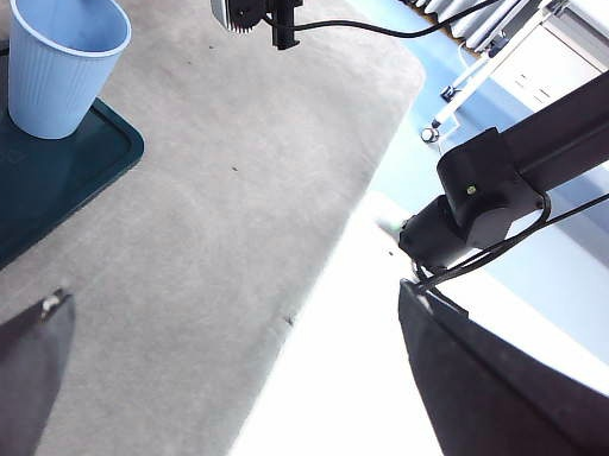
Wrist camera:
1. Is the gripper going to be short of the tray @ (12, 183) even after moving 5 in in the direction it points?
Yes
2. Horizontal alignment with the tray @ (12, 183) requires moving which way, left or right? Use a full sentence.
In the photo, the tray @ (12, 183) is found to the left of the gripper.
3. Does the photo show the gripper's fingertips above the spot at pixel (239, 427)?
Yes.
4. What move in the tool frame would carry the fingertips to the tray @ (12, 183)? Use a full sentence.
Move 6.7 in to the left, 3.1 in down and 10.7 in forward.
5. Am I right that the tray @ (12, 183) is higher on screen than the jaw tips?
Yes.
